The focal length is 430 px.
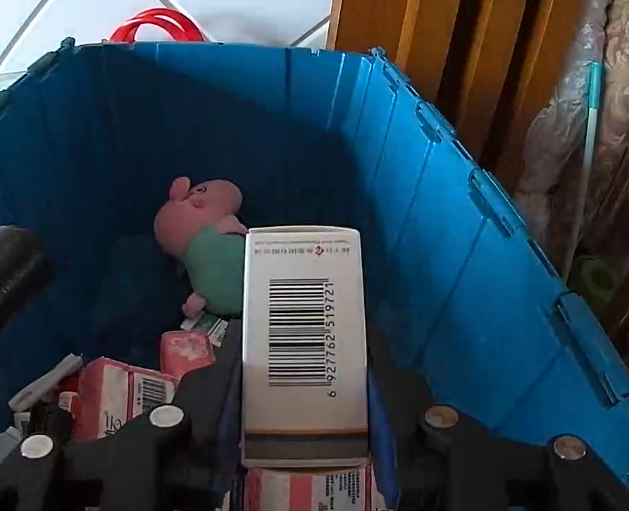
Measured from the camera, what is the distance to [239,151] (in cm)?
56.8

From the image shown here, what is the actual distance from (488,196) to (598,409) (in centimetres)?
15.3

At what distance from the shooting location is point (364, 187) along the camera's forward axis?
49.0 cm

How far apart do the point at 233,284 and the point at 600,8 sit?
954 mm

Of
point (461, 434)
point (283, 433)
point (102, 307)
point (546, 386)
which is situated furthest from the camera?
point (102, 307)

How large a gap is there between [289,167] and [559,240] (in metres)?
0.817

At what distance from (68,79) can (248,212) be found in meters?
0.316

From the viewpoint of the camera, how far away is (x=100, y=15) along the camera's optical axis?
65.1 cm

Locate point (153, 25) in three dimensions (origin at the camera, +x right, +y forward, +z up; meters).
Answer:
(-0.276, 0.630, 0.390)

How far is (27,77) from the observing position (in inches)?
12.84

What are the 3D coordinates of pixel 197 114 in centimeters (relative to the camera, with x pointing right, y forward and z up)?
(-15.1, 52.5, 18.1)

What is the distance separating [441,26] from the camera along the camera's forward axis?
2.164 feet

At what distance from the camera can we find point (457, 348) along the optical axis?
281 mm

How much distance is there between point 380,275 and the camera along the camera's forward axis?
1.396ft

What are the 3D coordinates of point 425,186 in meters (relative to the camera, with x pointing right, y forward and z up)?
(0.091, 0.346, 0.056)

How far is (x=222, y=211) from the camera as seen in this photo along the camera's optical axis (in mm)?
540

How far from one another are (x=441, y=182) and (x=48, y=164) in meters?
0.381

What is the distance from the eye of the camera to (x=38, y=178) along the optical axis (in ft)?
1.186

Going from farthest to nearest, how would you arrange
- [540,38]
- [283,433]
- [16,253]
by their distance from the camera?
[540,38] → [16,253] → [283,433]

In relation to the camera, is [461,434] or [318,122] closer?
[461,434]

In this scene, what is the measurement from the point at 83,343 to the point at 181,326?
4.97 inches

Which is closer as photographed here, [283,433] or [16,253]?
[283,433]

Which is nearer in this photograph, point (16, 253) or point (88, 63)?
point (16, 253)
